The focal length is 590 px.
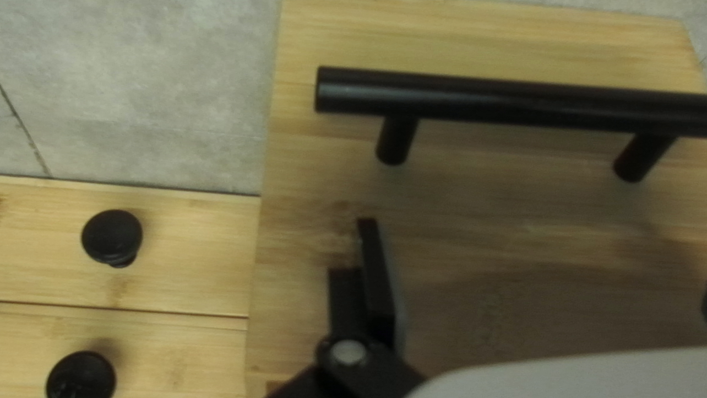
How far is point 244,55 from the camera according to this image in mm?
261

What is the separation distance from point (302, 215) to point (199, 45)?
11.7 centimetres

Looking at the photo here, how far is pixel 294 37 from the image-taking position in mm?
214

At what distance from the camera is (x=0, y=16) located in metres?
0.245

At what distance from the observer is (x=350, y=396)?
9.8cm

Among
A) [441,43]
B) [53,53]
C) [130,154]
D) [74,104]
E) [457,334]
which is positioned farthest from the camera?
[130,154]

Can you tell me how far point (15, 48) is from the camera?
0.260m

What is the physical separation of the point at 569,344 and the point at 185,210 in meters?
0.253

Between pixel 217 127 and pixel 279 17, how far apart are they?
0.086m

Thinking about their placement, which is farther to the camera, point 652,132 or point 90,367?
point 90,367

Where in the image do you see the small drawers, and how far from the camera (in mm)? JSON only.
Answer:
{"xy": [179, 274], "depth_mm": 331}

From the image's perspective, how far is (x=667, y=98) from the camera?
0.563ft

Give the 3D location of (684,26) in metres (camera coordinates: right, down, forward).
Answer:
(0.129, -0.067, 0.239)

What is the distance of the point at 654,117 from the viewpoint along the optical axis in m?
0.171

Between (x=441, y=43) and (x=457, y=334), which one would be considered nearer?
(x=457, y=334)

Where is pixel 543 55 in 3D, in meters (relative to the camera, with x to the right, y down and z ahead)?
(0.068, -0.051, 0.218)

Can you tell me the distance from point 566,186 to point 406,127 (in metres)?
0.057

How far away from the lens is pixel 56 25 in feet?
0.813
